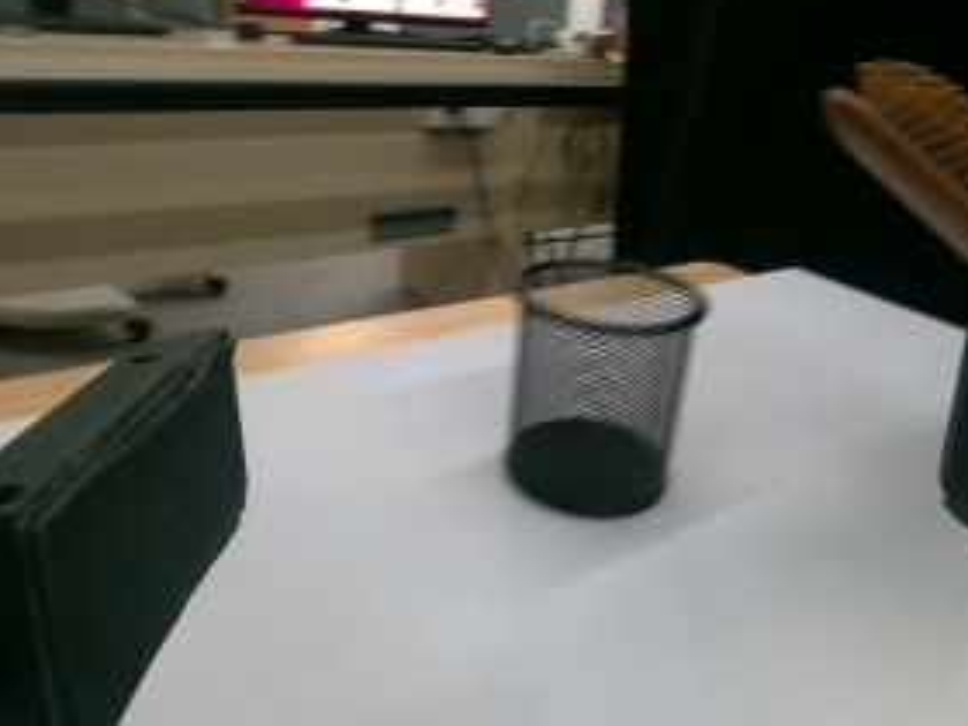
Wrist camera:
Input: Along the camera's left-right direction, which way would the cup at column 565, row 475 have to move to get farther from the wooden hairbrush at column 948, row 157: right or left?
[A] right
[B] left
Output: [B]
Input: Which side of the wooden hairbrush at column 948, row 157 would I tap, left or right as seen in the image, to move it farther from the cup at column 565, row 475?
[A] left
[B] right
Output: [A]
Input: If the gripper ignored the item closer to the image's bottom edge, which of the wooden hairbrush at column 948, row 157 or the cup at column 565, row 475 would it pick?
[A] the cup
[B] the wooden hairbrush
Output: [B]
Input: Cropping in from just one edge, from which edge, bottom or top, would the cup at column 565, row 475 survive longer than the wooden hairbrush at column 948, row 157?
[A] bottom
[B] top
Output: [B]
